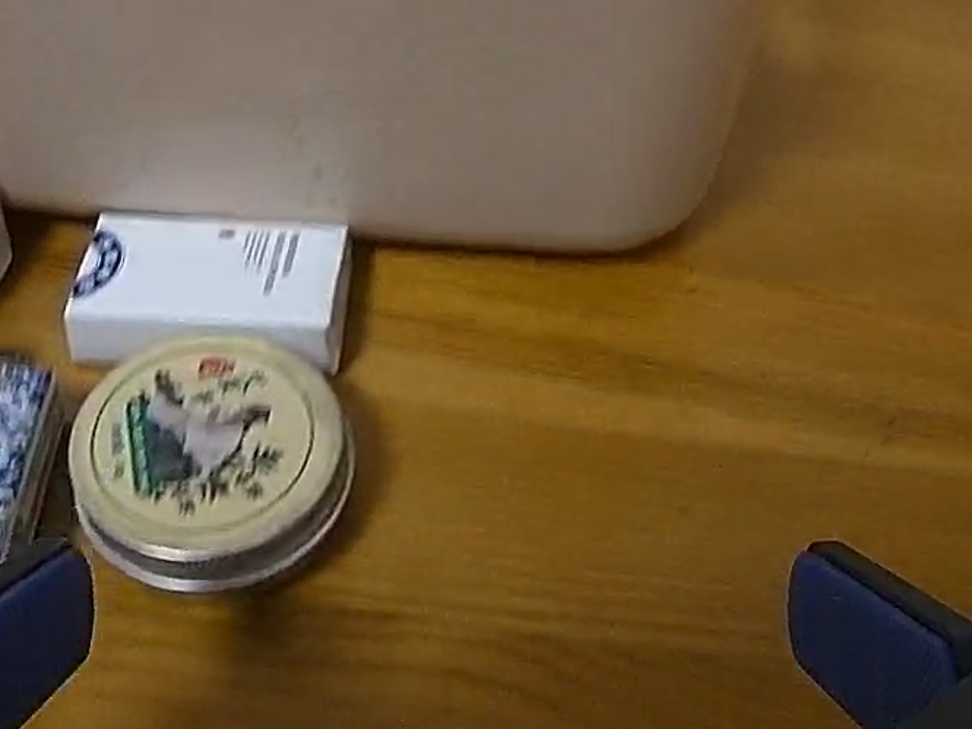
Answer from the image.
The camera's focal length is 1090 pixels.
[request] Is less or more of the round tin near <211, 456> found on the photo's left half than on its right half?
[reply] more
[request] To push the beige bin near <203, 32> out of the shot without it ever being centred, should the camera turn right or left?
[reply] right
